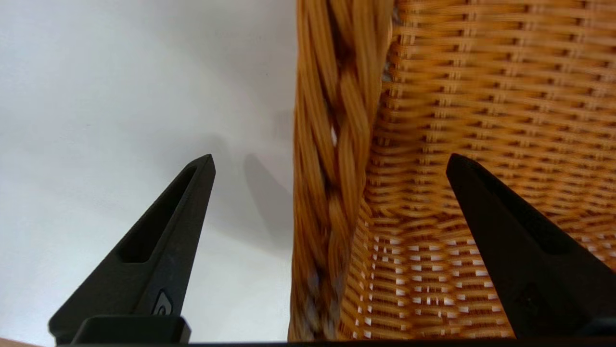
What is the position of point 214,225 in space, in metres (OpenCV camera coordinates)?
(-0.057, 0.028, 0.180)

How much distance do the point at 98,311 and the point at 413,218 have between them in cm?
14.1

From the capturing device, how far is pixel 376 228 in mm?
162

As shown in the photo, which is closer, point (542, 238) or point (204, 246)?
point (542, 238)

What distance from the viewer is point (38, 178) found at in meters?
0.153

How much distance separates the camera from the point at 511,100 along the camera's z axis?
0.139 metres

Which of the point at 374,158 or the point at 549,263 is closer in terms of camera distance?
the point at 549,263

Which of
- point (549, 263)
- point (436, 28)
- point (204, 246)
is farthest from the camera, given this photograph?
point (204, 246)

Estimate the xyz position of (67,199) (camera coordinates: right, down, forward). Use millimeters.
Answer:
(-128, 11, 161)

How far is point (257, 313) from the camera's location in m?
0.227

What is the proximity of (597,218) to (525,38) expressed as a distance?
0.399ft

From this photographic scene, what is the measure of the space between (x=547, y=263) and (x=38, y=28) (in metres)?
0.185

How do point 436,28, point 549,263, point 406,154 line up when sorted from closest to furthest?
1. point 549,263
2. point 436,28
3. point 406,154

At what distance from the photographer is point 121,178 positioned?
0.517 ft

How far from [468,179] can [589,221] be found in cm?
12.9

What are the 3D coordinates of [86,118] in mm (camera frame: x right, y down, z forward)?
(-103, -27, 140)

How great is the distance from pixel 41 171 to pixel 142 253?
0.384 ft

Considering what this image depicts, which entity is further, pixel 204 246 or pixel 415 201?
pixel 204 246

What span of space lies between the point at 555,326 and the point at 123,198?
0.183 meters

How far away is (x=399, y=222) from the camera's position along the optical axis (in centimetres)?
16.3

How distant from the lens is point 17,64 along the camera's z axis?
126 millimetres

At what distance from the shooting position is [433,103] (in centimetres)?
13.6

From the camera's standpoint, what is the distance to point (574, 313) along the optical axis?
0.063 metres
